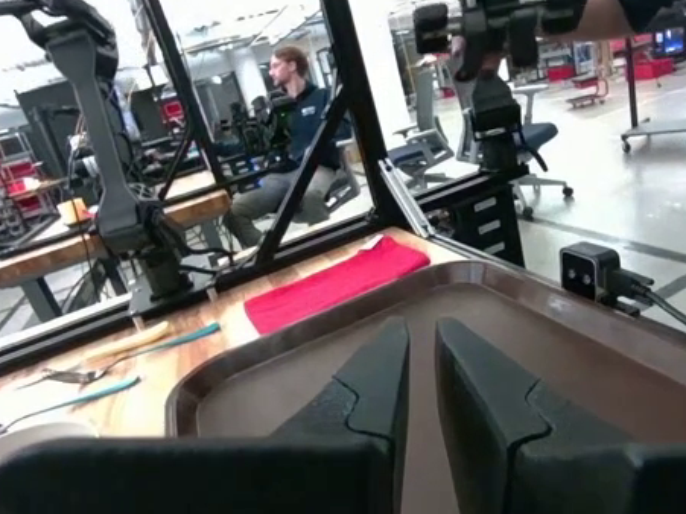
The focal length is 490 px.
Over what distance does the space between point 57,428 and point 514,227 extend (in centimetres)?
75.5

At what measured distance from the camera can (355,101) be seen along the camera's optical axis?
2.480 feet

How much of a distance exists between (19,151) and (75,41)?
4608 mm

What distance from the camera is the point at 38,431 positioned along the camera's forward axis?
0.394 meters

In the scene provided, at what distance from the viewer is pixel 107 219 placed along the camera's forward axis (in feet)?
2.263

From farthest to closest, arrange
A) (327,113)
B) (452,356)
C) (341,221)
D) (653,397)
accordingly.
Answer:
(341,221) → (327,113) → (653,397) → (452,356)

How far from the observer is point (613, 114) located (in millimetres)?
4868

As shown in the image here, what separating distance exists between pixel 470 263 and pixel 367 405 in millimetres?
502

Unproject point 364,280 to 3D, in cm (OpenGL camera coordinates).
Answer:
(2.8, -3.0, -62.9)

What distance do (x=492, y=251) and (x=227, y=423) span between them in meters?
0.613

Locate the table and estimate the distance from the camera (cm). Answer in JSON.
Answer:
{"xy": [242, 318], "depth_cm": 64.8}

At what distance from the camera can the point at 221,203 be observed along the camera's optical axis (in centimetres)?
190.0

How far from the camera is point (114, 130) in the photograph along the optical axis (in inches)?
27.46

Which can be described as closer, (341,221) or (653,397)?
(653,397)

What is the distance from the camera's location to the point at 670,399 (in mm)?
303

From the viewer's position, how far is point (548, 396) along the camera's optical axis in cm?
6.8

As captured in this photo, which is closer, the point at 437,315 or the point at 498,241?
the point at 437,315

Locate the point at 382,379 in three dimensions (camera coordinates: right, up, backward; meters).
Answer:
(0.006, -0.019, -0.076)
